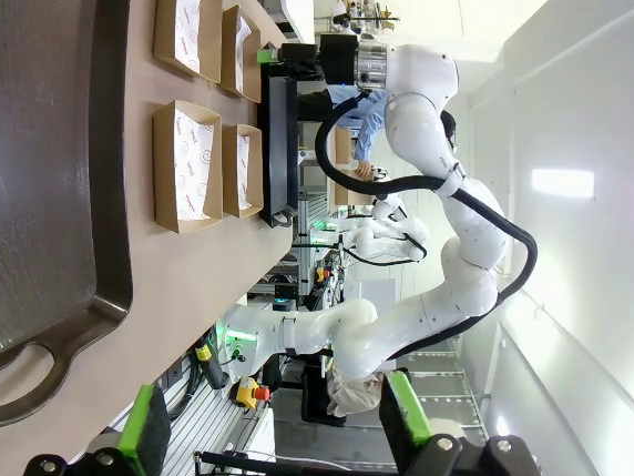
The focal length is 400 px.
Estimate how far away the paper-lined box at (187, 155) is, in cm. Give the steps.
True span ≈ 15.7 cm
Edges: (186, 102), (189, 232)
Span in the image = √((189 − 186)² + (232 − 102)²) = 130 px
Distance from the camera = focal length × true span ÷ span in the image = 400 × 15.7 ÷ 130 = 48.3 cm
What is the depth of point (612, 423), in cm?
173.7
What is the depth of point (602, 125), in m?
2.078
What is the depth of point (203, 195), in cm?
52.8
